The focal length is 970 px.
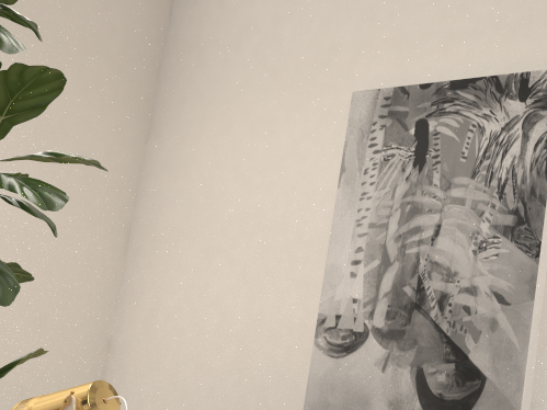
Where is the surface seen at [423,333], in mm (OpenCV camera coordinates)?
(441, 382, 2930)

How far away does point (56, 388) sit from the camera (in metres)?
3.71

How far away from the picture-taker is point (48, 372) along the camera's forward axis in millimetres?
3684

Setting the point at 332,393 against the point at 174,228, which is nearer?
the point at 332,393

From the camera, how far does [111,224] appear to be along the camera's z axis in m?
3.93

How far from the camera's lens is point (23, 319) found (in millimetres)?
3599

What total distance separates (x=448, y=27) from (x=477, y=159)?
0.50m

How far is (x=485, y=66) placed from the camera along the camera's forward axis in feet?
10.1

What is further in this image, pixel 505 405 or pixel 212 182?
pixel 212 182

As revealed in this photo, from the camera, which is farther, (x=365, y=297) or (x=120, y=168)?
(x=120, y=168)

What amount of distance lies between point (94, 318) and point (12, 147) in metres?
0.78

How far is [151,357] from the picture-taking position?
3.73 metres

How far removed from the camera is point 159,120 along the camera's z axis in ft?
13.3

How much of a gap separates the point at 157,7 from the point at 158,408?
1683 millimetres

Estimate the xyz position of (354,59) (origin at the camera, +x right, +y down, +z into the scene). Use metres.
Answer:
(0.28, -0.50, 3.44)

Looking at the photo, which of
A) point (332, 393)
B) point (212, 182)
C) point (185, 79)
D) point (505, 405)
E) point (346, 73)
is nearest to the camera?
point (505, 405)

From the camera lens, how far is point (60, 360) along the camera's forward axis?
373 cm

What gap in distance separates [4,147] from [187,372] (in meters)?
1.08

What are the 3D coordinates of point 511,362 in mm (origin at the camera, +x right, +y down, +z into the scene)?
(647, 432, 2734)

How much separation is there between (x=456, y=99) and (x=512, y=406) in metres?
0.95

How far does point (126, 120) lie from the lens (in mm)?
3994

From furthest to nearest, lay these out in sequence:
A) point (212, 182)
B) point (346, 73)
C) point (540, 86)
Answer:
point (212, 182)
point (346, 73)
point (540, 86)

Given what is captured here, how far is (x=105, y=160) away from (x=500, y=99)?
5.40ft
